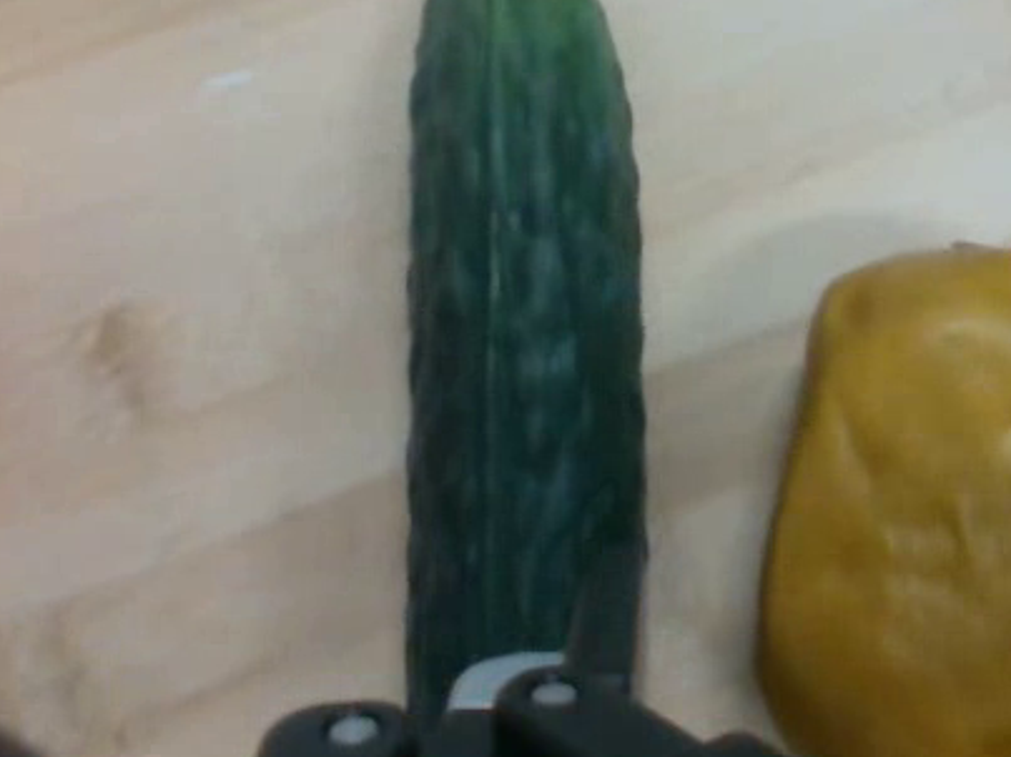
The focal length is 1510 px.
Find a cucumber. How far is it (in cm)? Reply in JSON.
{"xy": [525, 289], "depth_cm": 22.6}
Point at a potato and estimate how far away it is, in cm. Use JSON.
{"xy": [949, 515], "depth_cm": 21.8}
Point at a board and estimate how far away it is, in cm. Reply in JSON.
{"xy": [174, 364], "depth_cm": 28.0}
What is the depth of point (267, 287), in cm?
28.2
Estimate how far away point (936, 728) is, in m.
0.215
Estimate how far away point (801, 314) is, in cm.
27.7
